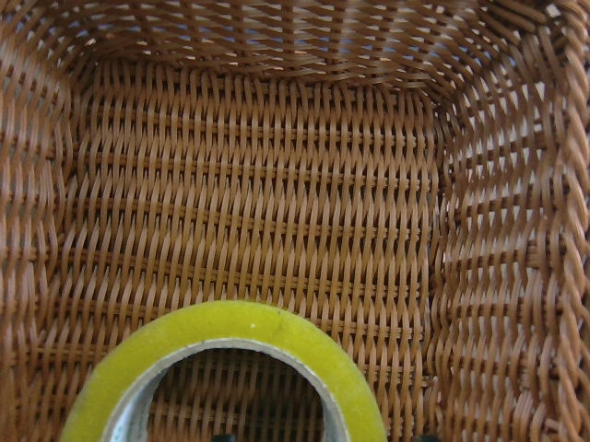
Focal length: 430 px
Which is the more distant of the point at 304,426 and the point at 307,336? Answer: The point at 304,426 is further away.
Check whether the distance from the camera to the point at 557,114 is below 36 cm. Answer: yes
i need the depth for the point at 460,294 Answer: The point at 460,294 sits about 18.5 cm away.
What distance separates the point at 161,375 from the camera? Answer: Maybe 17.8 cm.
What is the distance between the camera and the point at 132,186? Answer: Roughly 19.6 cm from the viewpoint.
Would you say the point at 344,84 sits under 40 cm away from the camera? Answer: yes
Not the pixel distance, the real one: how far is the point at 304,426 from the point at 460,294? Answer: Best guess: 8.9 cm.
